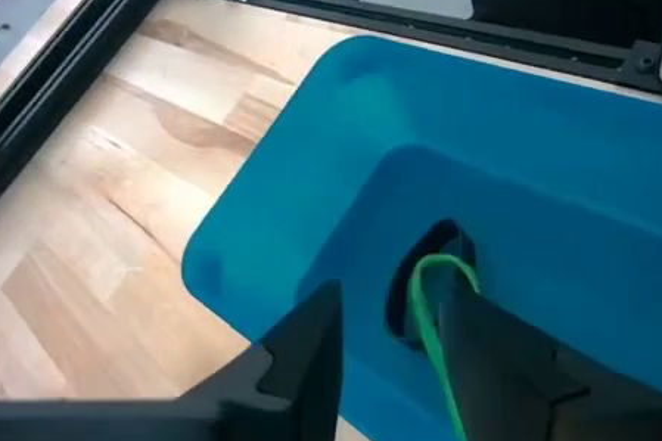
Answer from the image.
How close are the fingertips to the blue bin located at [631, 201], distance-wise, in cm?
12.6
